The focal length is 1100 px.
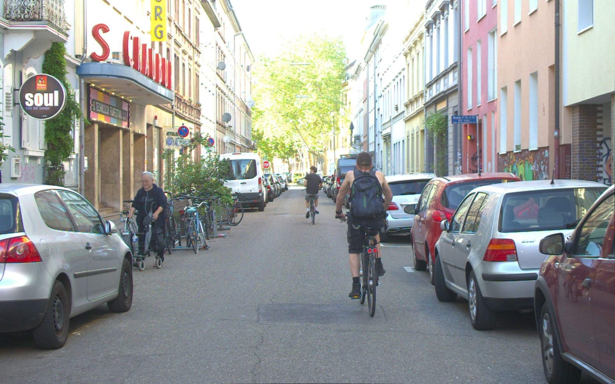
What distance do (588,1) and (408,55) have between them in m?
44.8

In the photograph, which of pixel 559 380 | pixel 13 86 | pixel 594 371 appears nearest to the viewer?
pixel 594 371

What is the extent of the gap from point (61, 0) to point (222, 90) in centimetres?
5027

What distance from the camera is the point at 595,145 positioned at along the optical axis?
22.3 metres

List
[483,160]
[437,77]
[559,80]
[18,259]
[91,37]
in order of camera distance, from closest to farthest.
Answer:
[18,259]
[559,80]
[91,37]
[483,160]
[437,77]

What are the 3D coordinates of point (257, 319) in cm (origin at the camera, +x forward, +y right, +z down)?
(1159, -51, 138)

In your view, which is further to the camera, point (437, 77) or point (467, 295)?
point (437, 77)

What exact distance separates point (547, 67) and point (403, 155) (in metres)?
44.2

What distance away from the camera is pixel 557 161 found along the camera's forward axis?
24444mm

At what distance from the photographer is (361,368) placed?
8738 mm

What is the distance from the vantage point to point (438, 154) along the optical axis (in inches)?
1977

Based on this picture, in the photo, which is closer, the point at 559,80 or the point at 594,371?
the point at 594,371

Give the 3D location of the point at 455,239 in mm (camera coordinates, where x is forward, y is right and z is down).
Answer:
(12640, 1725, 583)

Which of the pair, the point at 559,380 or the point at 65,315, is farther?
the point at 65,315

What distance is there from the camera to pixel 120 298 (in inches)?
460

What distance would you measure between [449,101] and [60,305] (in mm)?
37192

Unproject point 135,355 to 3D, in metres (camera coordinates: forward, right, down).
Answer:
(9.45, -1.46, 1.43)

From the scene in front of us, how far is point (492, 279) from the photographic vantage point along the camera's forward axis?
10.5 m

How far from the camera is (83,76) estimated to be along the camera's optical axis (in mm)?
29814

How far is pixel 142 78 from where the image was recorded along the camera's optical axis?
31695 mm

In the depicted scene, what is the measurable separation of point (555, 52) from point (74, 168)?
11.7 metres

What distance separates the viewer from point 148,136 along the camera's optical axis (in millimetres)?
41910

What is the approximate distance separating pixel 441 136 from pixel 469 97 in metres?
5.52
